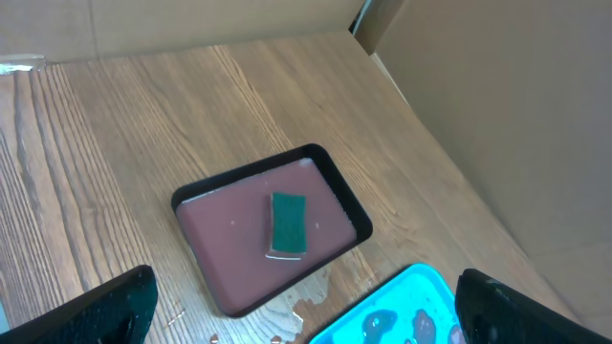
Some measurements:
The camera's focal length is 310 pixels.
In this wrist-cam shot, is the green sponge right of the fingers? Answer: No.
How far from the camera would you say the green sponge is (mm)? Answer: 477 millimetres.
